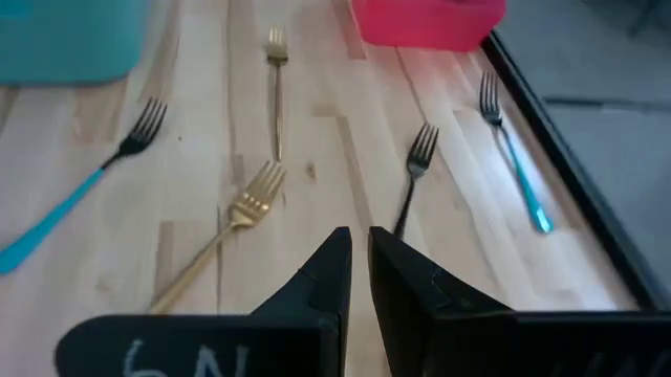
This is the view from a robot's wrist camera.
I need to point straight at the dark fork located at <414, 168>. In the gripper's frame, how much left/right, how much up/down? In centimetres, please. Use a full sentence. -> Aligning the claw with the dark fork located at <414, 168> in gripper coordinates takes 7.0 centimetres to the right and 4.8 centimetres down.
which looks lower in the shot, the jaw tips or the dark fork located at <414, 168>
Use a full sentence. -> The jaw tips are lower in the shot.
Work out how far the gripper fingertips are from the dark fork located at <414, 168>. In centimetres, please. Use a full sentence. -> From the end effector fingertips to the dark fork located at <414, 168> it is 24.5 centimetres.
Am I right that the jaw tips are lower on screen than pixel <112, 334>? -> No.
